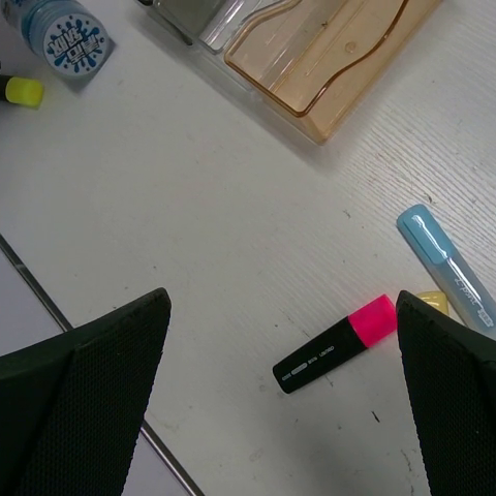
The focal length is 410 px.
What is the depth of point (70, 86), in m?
0.411
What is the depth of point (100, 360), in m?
0.098
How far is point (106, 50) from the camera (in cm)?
39.9
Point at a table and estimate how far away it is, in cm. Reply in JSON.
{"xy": [227, 207], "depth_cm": 34.5}
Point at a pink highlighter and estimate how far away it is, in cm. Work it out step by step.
Pixel: (335, 344)
Endpoints: (326, 329), (346, 361)
Size in the image = sqrt((346 - 326)**2 + (361 - 329)**2) = 38 px
Actual size ~ 2.7 cm
Depth = focal length * actual size / size in the image = 410 * 2.7 / 38 = 29.1 cm
